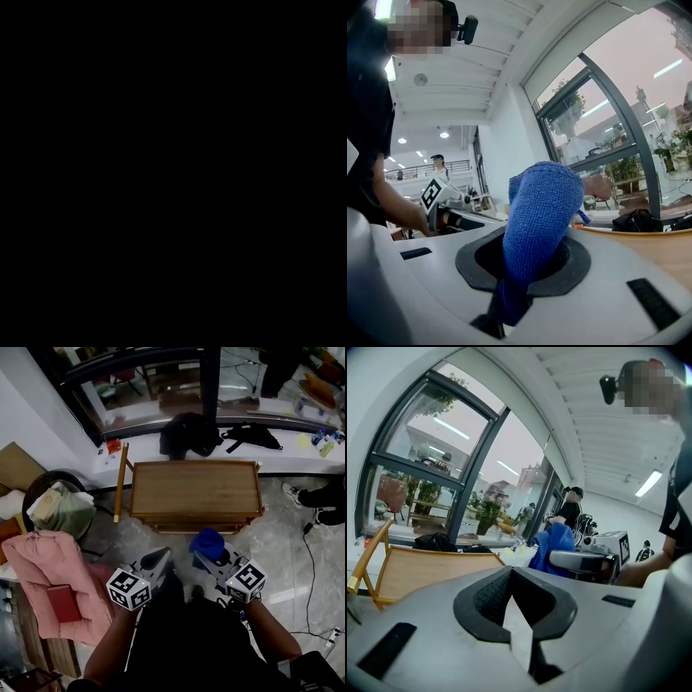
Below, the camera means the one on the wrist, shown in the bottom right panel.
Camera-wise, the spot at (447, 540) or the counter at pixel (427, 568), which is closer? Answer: Closer: the counter at pixel (427, 568)
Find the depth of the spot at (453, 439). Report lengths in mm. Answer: It's roughly 640 mm from the lens.
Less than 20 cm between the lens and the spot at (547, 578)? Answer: yes
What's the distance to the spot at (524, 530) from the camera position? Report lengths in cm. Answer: 216.7 cm or so.
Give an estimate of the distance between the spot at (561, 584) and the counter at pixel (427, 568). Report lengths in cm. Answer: About 51.9 cm.
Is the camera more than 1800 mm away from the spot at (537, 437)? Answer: no
